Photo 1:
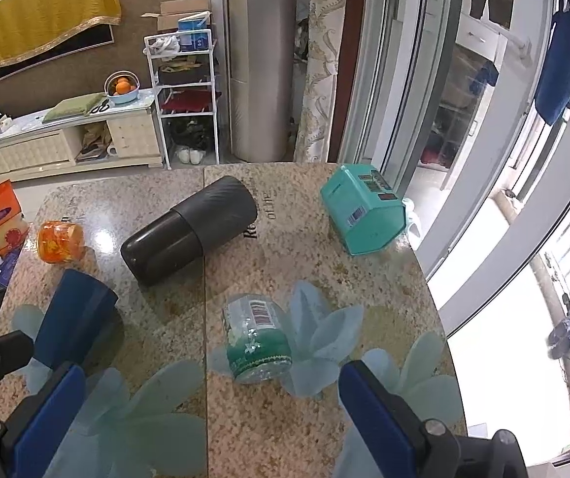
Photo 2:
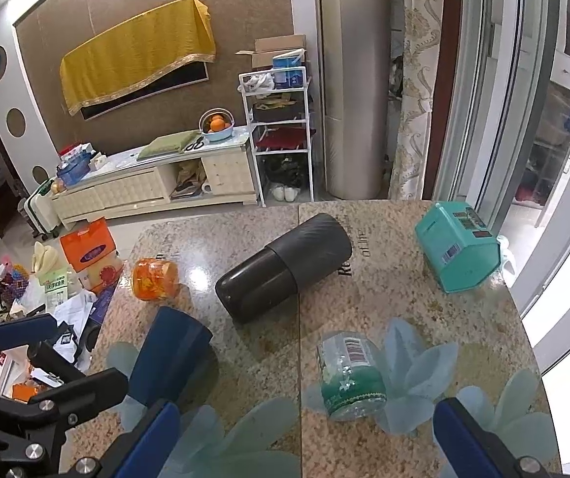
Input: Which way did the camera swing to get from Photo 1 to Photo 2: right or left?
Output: left
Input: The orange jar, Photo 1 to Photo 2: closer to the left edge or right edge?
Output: right edge
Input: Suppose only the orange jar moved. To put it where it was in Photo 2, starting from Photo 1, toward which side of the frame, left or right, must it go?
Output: right
